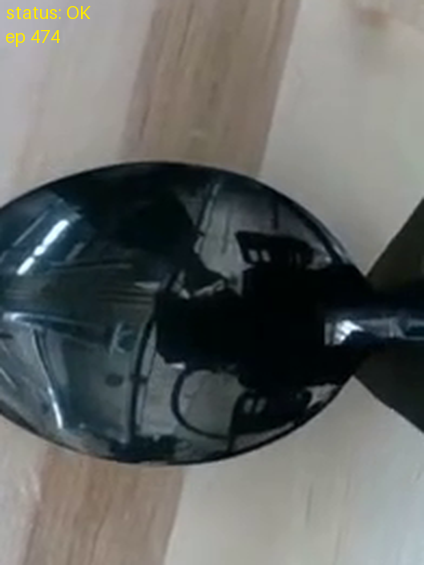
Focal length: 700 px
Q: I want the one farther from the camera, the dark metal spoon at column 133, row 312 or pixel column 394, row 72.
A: Pixel column 394, row 72
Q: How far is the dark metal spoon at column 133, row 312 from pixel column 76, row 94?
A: 3.4 centimetres
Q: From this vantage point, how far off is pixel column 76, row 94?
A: 10.3 centimetres
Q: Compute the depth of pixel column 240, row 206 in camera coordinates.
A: 9.4 centimetres
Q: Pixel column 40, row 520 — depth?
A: 9.3 centimetres
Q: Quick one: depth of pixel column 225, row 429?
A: 9.0 centimetres
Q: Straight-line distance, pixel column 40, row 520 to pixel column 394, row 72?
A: 8.7 centimetres
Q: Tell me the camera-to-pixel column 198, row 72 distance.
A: 10.8 centimetres
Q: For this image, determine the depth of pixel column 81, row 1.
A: 10.5 centimetres
